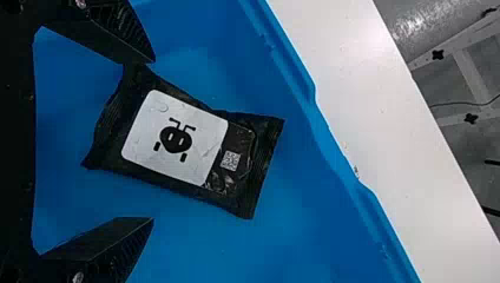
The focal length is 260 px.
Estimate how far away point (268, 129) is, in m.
0.212
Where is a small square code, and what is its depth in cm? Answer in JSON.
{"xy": [230, 162], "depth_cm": 20.1}
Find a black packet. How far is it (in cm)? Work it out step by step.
Pixel: (197, 150)
Edges: (103, 112), (266, 167)
Span in pixels = √((266 - 103)² + (167 - 112)²) = 172 px
True span ≈ 13.2 cm
Depth = focal length · true span / span in pixels = 260 · 13.2 / 172 = 20.0 cm
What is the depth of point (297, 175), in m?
0.234
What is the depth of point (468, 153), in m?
1.413
